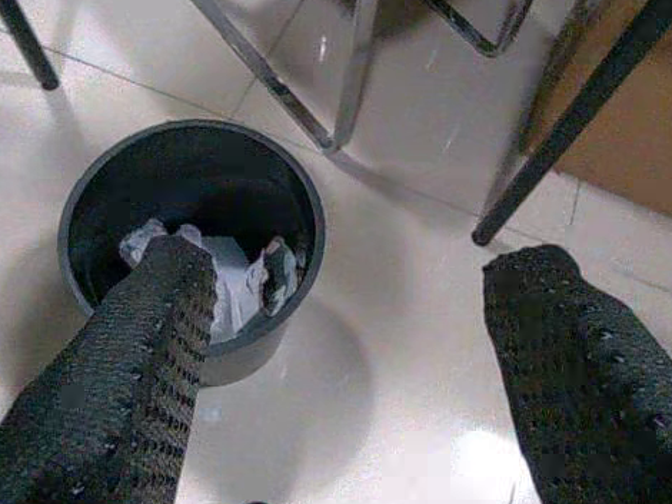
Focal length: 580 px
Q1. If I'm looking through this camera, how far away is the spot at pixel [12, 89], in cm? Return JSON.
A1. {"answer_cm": 83.3}

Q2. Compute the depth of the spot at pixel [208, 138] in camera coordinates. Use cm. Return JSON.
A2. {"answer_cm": 57.5}

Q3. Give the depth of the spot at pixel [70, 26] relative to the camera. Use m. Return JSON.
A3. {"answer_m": 0.884}

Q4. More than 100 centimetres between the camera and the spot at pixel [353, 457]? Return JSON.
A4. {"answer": false}

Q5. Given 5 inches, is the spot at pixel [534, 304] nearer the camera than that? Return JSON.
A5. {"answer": true}

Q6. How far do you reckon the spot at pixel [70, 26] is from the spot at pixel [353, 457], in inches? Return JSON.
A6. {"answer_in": 30.2}

